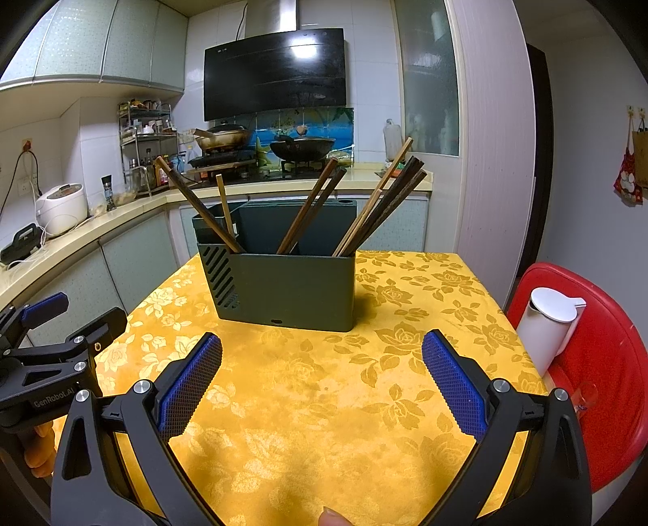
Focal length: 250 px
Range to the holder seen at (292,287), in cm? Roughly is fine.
Roughly 31 cm.
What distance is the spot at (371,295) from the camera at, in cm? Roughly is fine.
Roughly 41 cm.
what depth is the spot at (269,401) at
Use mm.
Roughly 234 mm.
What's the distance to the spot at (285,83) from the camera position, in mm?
Roughly 1106 mm.
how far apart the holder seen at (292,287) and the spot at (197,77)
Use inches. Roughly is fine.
Roughly 69 in.
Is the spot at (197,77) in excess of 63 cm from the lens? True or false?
True.
